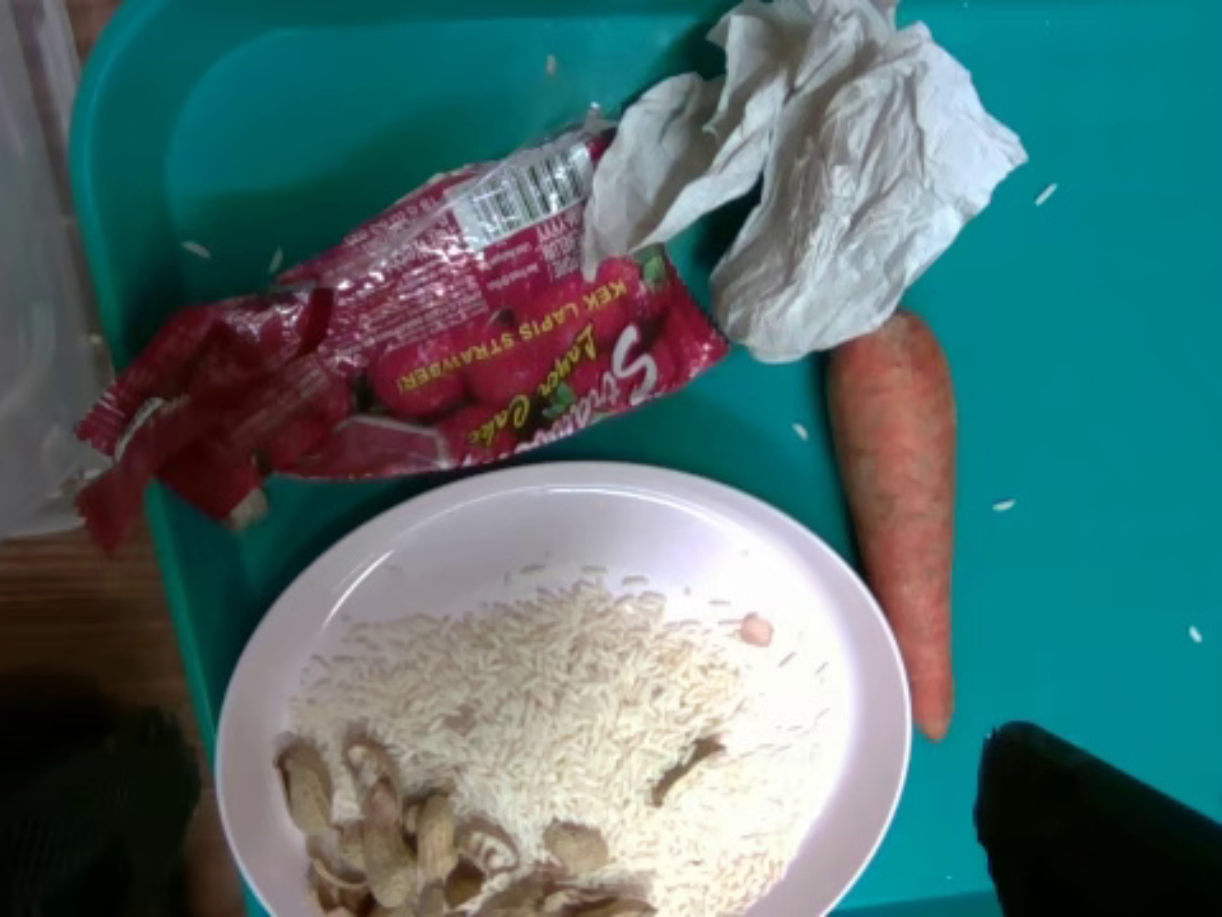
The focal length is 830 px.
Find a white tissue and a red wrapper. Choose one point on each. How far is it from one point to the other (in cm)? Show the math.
White tissue: at (843, 113), depth: about 13.8 cm
Red wrapper: at (428, 352), depth: about 18.2 cm
Gap across the image: about 8.5 cm
Depth gap = 18.2 - 13.8 = 4.4 cm
Total distance = sqrt(gap across the image^2 + depth gap^2) = sqrt(8.5^2 + 4.4^2) = 9.6 cm
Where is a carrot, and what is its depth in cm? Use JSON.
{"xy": [887, 368], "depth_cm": 18.9}
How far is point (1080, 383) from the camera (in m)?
0.221
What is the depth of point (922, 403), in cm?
19.2
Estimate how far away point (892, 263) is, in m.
0.156
